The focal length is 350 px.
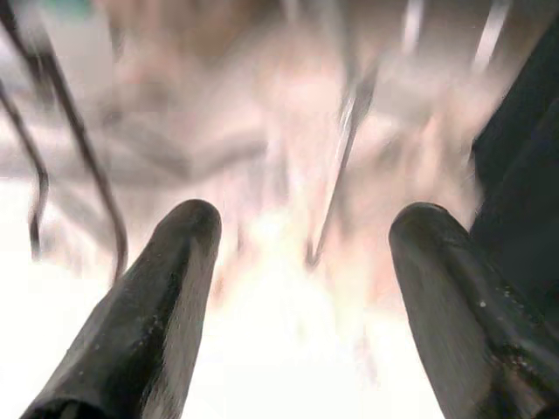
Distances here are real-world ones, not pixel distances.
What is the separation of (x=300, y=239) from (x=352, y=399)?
1.061ft

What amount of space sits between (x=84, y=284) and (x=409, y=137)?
0.872 metres

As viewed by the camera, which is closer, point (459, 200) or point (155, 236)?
point (155, 236)

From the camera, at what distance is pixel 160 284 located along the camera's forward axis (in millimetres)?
66

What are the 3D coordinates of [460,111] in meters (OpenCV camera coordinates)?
(0.406, -0.225, 0.781)

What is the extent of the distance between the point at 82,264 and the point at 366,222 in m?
0.731

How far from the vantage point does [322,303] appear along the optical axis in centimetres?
70.8

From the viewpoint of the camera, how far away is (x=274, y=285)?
0.747 metres

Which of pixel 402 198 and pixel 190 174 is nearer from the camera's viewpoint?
pixel 402 198

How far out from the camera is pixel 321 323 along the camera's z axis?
694 millimetres

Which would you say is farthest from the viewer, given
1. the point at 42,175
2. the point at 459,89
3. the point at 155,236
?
the point at 42,175

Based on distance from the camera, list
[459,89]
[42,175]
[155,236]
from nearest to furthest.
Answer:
[155,236]
[459,89]
[42,175]

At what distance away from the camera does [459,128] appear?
77.4 centimetres

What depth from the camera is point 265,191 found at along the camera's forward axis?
32.51 inches

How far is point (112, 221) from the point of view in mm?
921

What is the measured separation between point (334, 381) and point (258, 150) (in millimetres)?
538

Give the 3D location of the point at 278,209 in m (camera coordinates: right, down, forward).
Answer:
(-0.005, -0.004, 0.802)

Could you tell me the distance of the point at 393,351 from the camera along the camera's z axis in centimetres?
64.1

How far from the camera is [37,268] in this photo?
37.80 inches

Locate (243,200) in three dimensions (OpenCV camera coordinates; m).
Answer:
(-0.088, -0.025, 0.833)

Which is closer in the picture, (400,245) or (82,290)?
(400,245)

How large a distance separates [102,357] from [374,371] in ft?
2.149

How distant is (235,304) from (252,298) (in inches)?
1.63
